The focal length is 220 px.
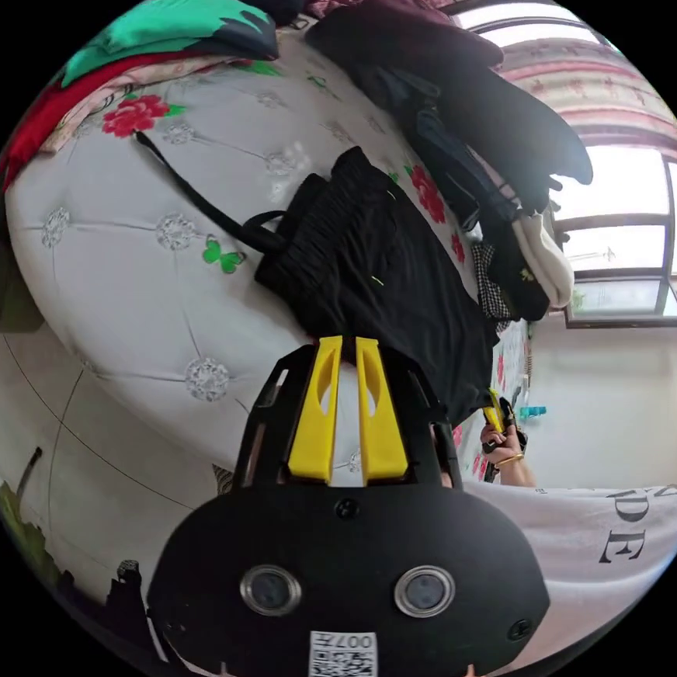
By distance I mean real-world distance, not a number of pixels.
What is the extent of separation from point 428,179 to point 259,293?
55.0cm

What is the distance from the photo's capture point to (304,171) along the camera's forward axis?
23.3 cm

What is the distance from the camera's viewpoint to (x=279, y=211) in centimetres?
21.2

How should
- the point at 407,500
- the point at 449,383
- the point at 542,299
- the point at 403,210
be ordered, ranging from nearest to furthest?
1. the point at 407,500
2. the point at 403,210
3. the point at 449,383
4. the point at 542,299

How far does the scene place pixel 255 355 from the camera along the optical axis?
0.195 metres

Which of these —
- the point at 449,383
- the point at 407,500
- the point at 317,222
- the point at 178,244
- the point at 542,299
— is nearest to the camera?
the point at 407,500

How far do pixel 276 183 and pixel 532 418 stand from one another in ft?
8.562

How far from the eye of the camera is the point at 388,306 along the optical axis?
285mm

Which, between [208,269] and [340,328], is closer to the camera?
[208,269]

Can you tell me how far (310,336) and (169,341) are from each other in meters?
0.136

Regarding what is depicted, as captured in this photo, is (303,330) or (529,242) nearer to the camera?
(303,330)

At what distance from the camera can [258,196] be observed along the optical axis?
0.198m

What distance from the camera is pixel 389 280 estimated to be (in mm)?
283

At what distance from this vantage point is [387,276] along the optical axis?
0.919 feet

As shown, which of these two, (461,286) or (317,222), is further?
(461,286)

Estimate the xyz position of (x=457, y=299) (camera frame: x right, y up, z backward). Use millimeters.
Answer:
(257, 86, -425)

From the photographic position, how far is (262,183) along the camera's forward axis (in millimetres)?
200

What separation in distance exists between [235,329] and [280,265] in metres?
0.069

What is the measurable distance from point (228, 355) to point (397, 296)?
227mm

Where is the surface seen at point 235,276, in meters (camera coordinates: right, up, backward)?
(-0.095, 0.056, -0.185)

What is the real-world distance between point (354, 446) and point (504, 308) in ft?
2.195

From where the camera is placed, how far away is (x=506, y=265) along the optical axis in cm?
52.9

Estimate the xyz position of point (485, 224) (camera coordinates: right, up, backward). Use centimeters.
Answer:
(43.7, 34.5, -51.2)
